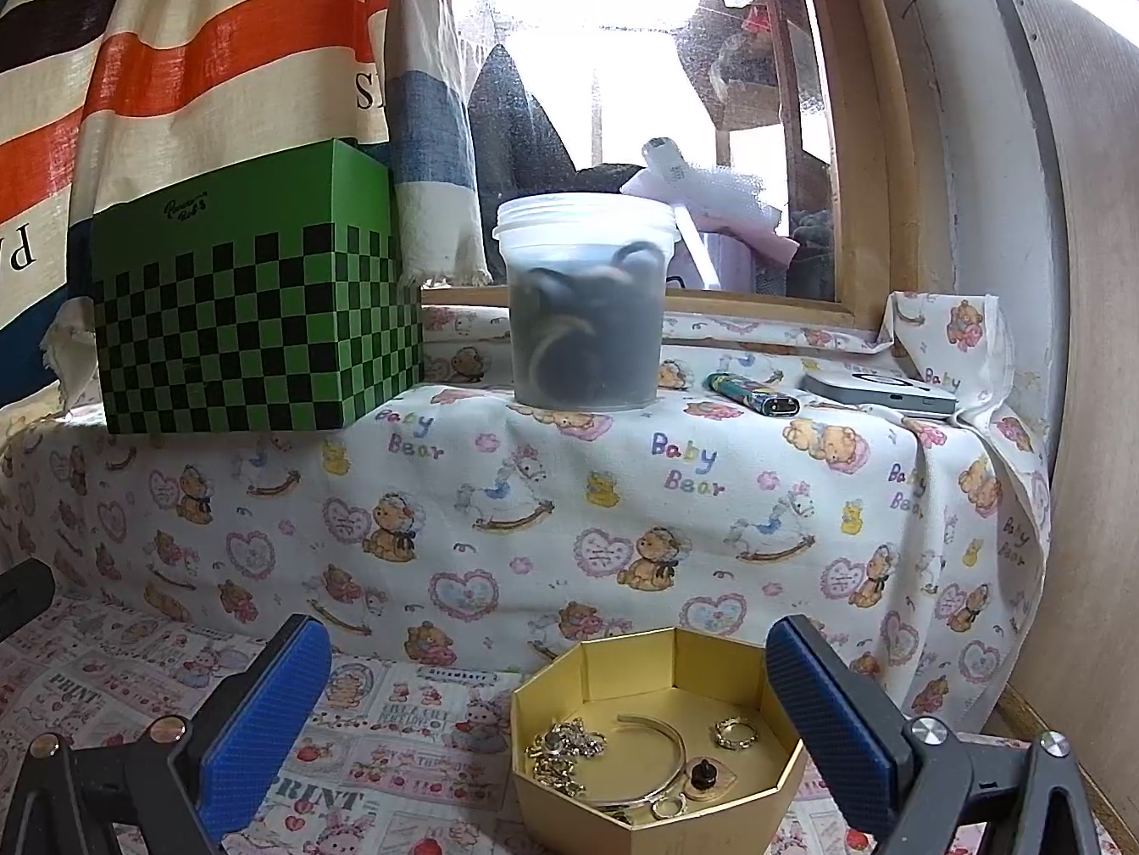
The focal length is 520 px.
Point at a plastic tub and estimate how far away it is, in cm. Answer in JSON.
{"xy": [585, 261], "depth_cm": 22.8}
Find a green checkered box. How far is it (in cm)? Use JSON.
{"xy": [251, 303], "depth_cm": 20.3}
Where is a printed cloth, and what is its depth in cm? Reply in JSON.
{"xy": [387, 851], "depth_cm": 15.4}
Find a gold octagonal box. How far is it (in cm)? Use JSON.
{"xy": [679, 678], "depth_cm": 25.2}
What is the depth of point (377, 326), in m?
0.25
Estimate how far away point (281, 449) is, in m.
0.25
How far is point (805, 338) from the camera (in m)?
0.33
